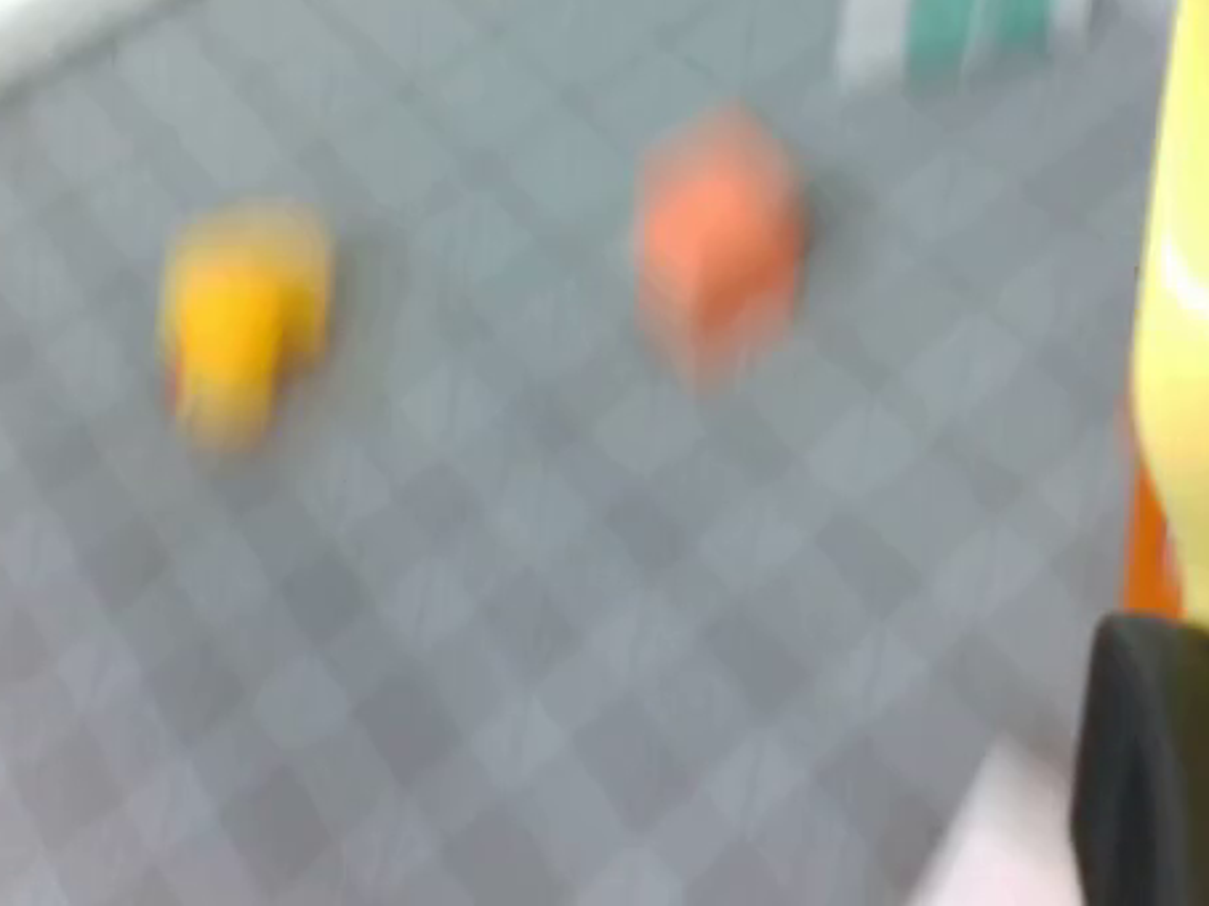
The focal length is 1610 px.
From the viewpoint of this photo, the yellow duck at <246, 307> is 50.3 centimeters away.
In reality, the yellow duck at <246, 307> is 5.0 centimeters wide.
